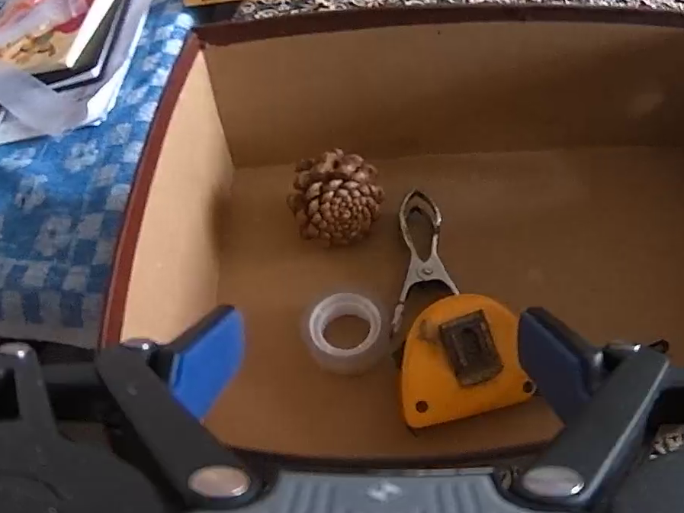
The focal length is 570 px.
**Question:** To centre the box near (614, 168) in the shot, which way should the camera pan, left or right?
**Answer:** Right.

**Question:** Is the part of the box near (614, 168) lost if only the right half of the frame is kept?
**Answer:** No.

